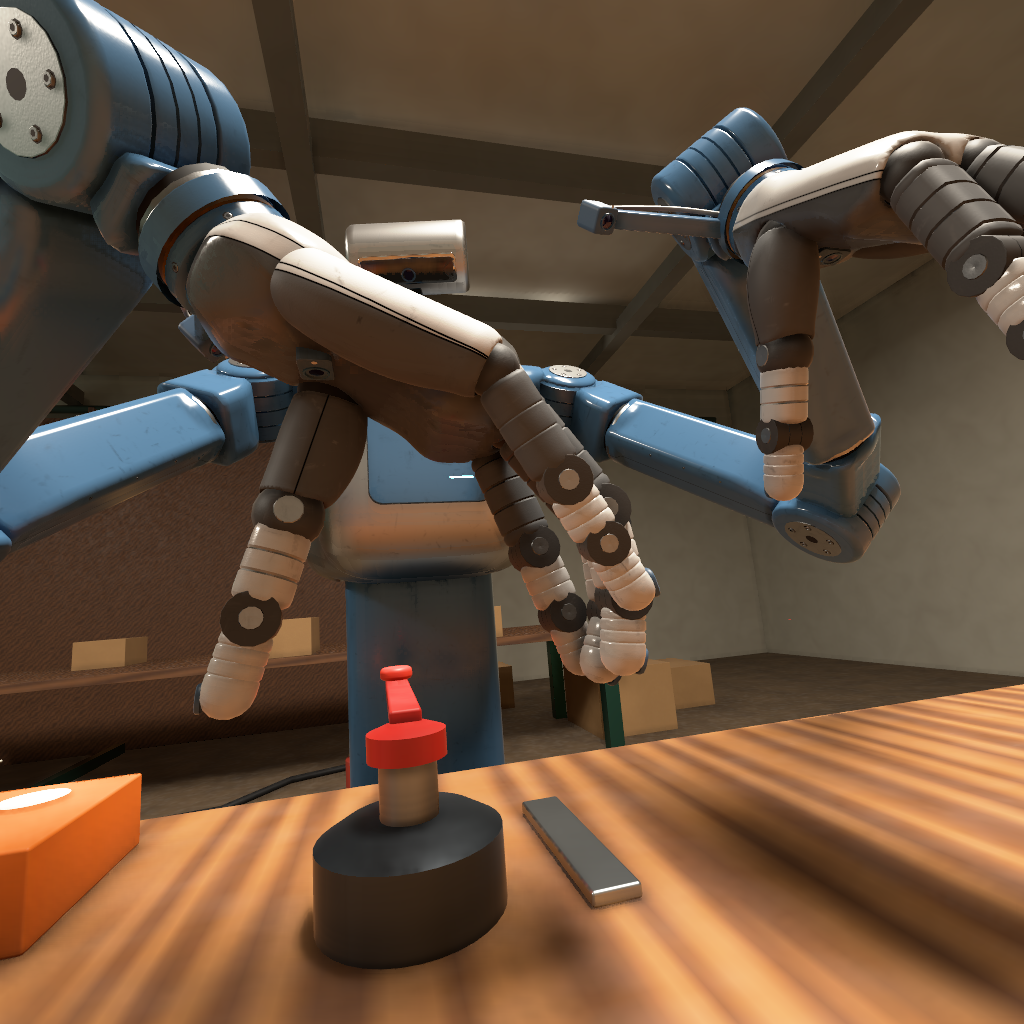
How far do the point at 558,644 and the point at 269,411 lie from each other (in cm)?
70.0

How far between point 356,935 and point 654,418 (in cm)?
73.6

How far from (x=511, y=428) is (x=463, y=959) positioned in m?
0.234

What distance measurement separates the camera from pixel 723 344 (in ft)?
23.368

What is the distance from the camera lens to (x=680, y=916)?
0.259 metres

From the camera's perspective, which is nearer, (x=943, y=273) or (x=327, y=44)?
(x=327, y=44)

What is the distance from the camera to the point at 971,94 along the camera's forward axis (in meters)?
3.657

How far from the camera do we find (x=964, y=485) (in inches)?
209.39

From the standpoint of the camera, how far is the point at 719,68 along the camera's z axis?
10.939 ft

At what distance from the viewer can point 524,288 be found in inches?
216.56

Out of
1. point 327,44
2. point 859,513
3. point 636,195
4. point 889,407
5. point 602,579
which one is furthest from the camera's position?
point 889,407

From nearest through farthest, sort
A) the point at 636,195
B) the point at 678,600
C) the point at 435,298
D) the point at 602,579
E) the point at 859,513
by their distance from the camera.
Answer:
the point at 602,579, the point at 859,513, the point at 636,195, the point at 435,298, the point at 678,600

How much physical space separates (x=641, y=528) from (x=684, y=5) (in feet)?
19.471

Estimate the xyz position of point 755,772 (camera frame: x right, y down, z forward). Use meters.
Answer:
(0.203, 0.217, 0.451)

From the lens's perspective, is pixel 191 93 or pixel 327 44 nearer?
pixel 191 93

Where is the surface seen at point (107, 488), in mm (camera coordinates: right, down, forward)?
(-424, -25, 566)

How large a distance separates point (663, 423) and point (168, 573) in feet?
18.271

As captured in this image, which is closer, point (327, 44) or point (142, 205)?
point (142, 205)

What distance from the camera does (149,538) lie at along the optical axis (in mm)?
5127

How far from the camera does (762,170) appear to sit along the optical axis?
0.364m

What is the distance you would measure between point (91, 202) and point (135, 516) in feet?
19.614

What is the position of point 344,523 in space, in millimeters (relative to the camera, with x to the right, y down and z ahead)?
(-239, 16, 771)

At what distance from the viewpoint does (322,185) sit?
3992 millimetres
